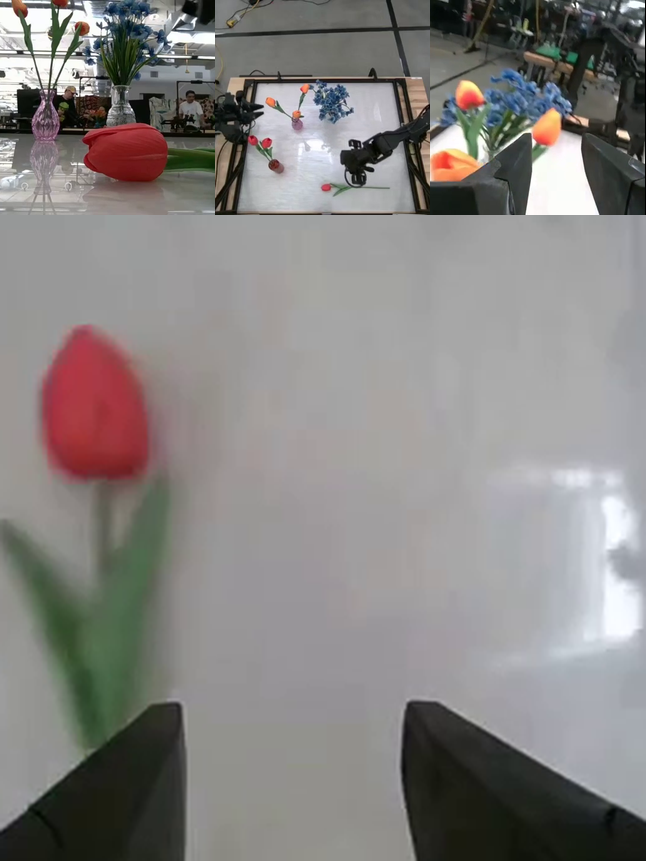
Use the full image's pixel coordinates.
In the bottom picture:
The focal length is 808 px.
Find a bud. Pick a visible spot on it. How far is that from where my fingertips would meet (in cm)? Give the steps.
Where the fingertips would meet: pixel (294, 740), depth ~ 10.9 cm
Bud: pixel (95, 405), depth ~ 24.5 cm
Forward = object depth - fingertip depth = 24.5 - 10.9 = 13.6 cm
Right of the fingertips ~ -4.7 cm
Down from the fingertips ~ -7.8 cm
Total distance = sqrt(forward**2 + right**2 + down**2) = sqrt(13.6**2 + (-4.7)**2 + (-7.8)**2) = 16.4 cm
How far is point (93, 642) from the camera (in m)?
0.26
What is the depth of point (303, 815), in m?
0.26
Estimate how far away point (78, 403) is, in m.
0.25
